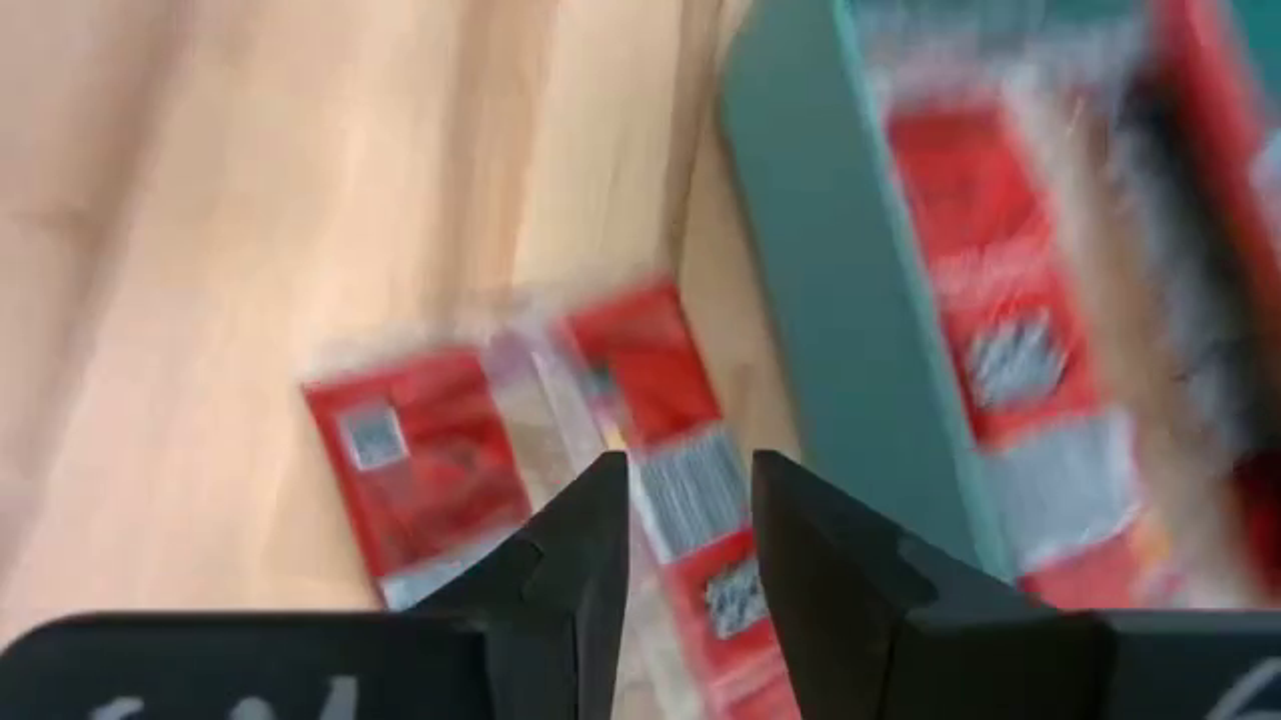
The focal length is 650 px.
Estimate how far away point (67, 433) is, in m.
0.143
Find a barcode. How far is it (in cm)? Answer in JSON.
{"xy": [367, 423], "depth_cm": 16.7}
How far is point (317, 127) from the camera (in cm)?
17.6
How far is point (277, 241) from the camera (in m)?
0.167
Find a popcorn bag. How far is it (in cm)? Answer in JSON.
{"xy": [465, 427], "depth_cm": 17.6}
